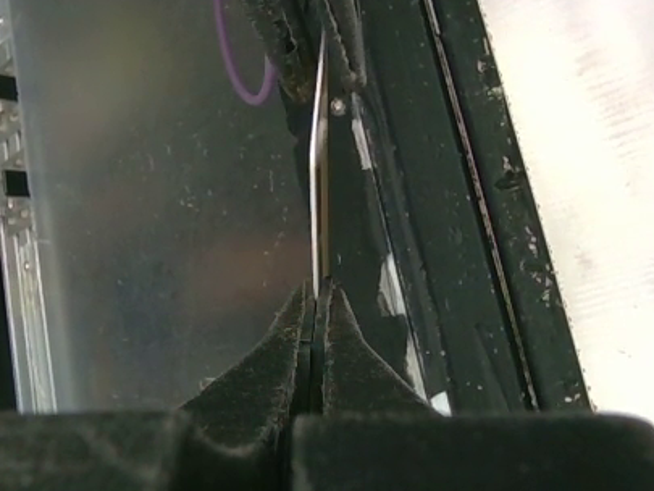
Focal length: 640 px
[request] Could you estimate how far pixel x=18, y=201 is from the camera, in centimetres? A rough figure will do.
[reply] 70
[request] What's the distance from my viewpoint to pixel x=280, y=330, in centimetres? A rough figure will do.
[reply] 11
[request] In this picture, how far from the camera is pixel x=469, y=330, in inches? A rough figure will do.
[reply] 15
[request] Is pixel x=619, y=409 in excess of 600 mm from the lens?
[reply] no
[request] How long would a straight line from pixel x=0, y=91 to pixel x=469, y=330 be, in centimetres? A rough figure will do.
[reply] 61
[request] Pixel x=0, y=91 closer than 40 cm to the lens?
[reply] no
